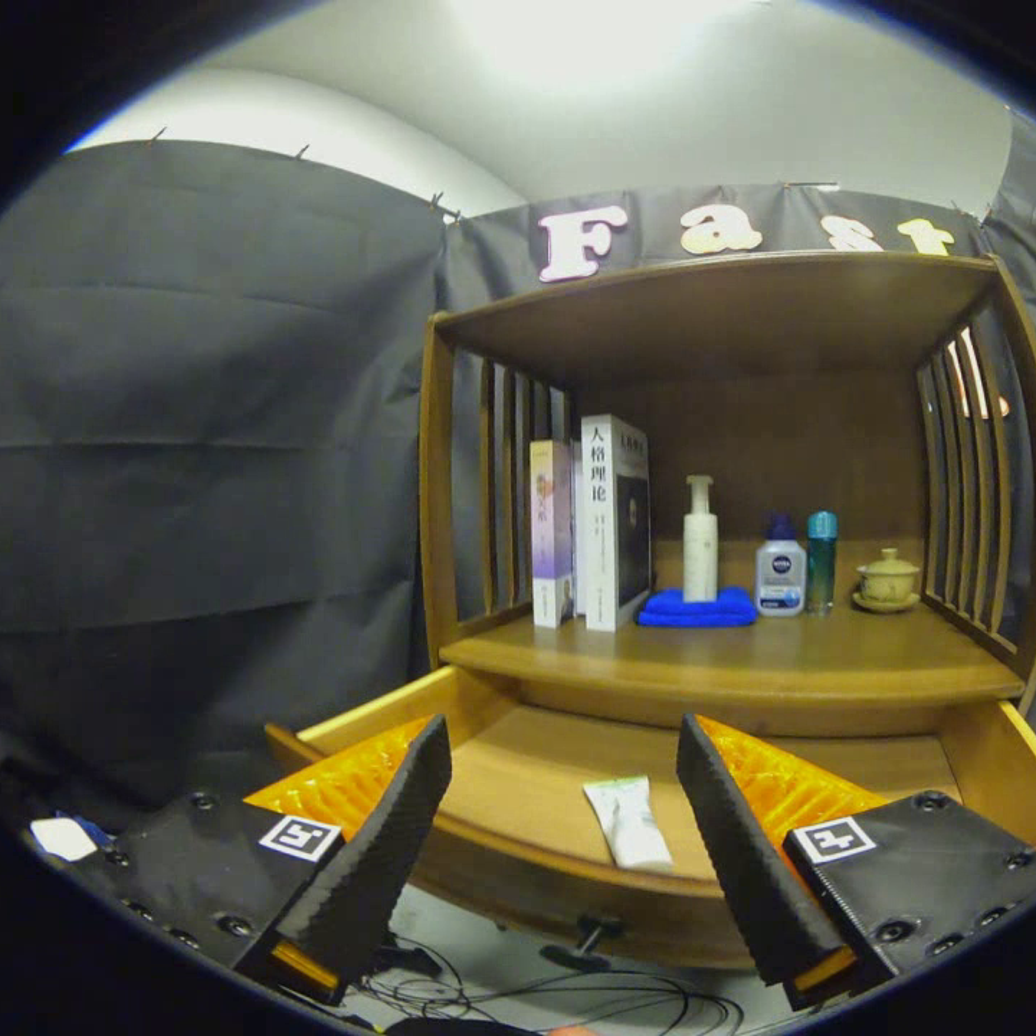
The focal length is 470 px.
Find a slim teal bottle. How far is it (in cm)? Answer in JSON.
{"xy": [818, 599], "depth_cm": 53.1}
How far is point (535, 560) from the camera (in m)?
0.545
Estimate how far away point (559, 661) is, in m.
0.424
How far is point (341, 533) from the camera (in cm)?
92.2
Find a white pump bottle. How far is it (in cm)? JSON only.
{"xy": [702, 523], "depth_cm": 57.6}
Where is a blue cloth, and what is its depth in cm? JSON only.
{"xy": [664, 609], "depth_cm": 53.8}
